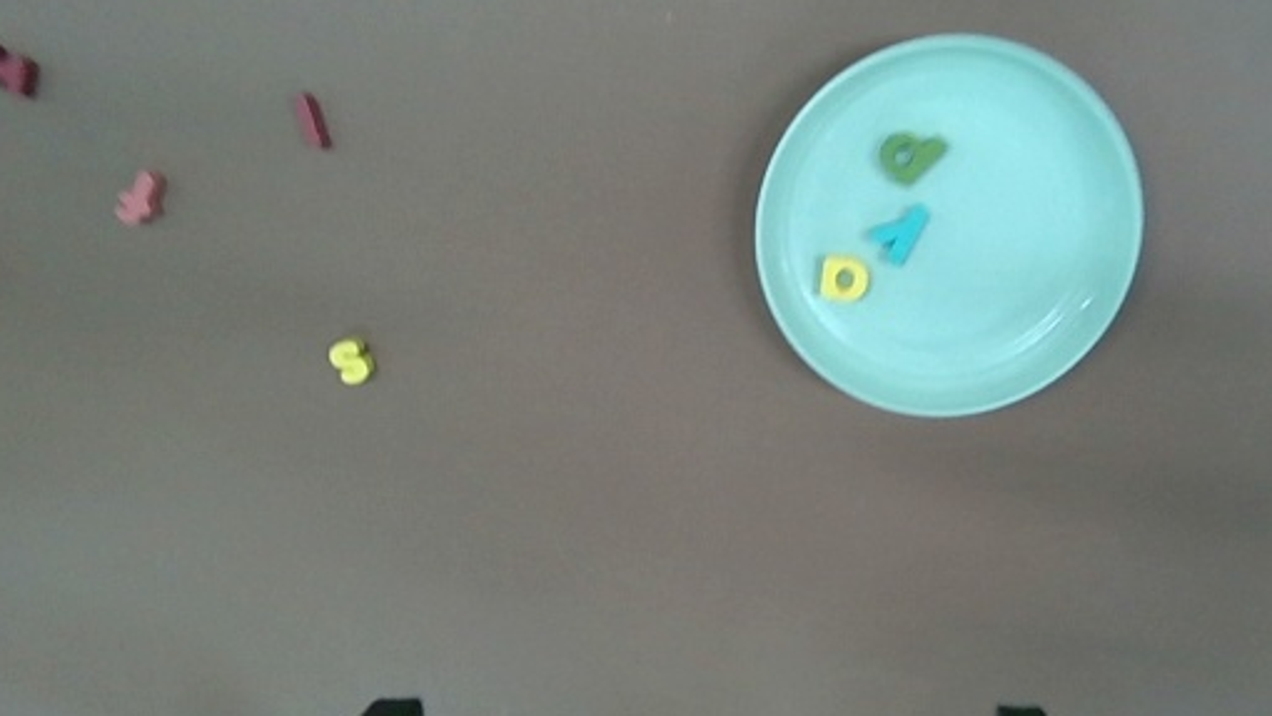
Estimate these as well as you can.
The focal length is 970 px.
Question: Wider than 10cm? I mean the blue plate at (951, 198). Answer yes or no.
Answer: Yes

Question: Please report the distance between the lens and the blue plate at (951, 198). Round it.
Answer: That's 51cm.

